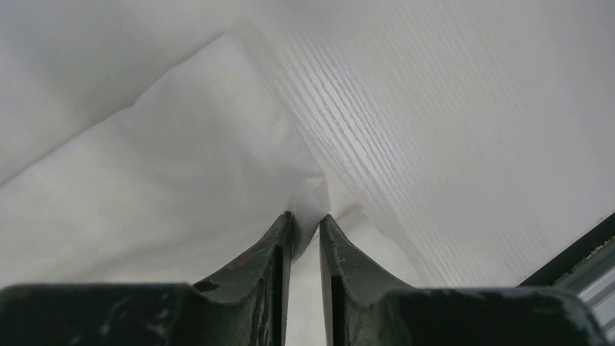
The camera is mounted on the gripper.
By how much should the gripper move forward to bring its tips level with the t-shirt at pixel 141,187? In cm, please. Leave out the unit.
2.9
